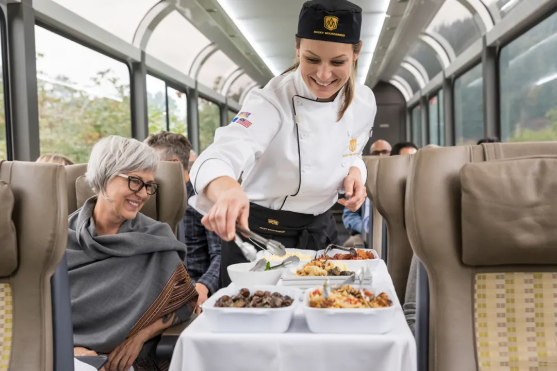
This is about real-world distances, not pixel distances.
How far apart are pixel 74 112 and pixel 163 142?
6.77 feet

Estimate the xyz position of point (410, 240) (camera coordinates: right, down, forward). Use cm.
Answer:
(37, 16, 155)

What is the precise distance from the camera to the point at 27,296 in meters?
1.53

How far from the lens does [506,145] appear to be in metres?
1.60

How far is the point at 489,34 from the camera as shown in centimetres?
625

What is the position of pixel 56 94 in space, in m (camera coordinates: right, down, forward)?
(-1.92, -0.79, 4.79)

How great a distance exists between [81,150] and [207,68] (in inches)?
185

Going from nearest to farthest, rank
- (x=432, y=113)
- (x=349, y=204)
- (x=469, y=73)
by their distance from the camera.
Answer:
(x=349, y=204) < (x=469, y=73) < (x=432, y=113)

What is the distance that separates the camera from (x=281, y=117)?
84.1 inches

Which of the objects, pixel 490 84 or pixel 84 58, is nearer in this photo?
pixel 84 58

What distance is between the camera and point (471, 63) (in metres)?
7.43

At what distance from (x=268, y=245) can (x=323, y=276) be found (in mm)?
240

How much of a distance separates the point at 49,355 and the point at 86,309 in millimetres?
645

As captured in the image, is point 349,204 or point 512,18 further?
point 512,18

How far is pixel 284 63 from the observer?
10.6 m

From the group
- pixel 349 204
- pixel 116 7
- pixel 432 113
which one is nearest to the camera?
pixel 349 204

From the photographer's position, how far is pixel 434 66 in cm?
989

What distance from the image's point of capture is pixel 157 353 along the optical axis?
200 cm

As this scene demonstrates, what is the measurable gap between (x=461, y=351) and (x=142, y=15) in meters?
5.67

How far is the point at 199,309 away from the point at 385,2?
5161 mm

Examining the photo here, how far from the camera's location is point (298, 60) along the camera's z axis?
220 centimetres

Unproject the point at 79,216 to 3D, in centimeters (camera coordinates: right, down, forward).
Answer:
(-83, 13, 231)

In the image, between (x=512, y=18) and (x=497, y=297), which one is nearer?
(x=497, y=297)
